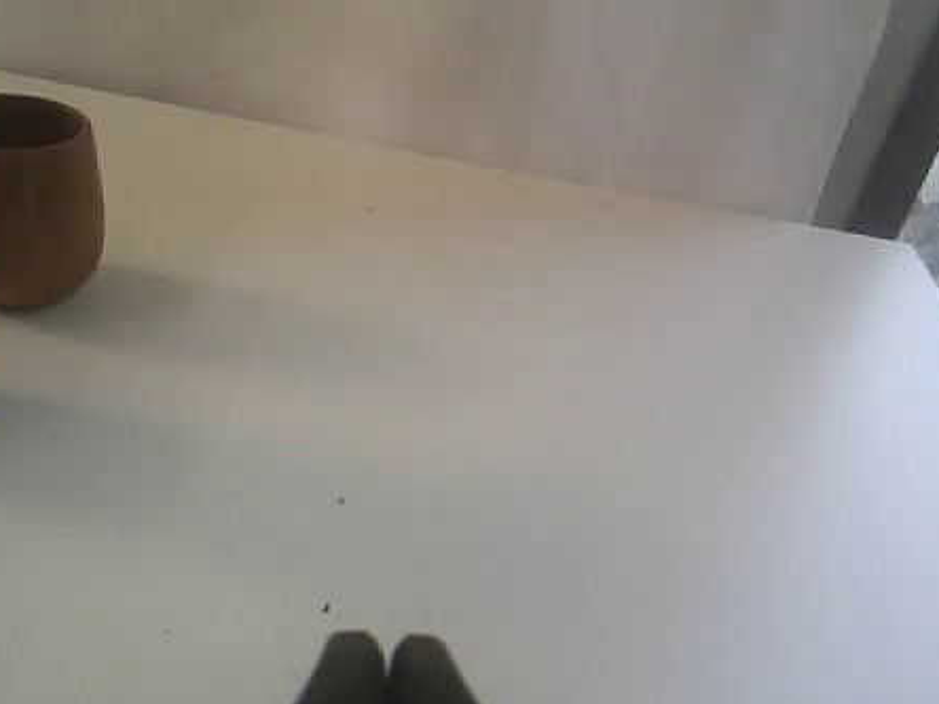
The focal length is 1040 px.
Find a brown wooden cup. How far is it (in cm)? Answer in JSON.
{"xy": [37, 174], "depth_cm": 44.0}
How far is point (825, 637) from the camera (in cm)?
38.3
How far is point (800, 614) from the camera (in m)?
0.392
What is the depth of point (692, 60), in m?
0.687
